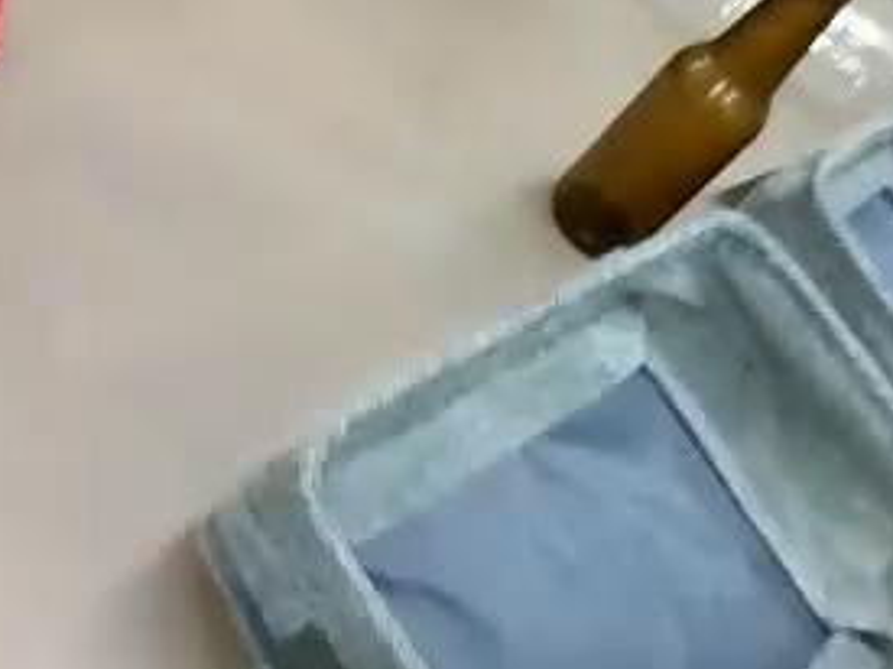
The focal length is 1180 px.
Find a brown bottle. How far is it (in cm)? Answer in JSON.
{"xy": [699, 112], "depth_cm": 49.4}
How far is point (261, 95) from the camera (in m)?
0.526
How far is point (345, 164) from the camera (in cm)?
52.8
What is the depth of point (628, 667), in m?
0.448
